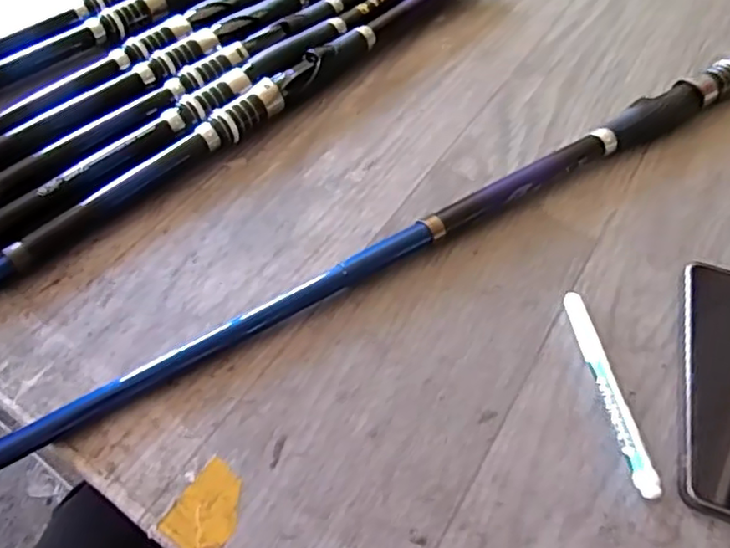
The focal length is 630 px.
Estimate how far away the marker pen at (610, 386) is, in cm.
36.3
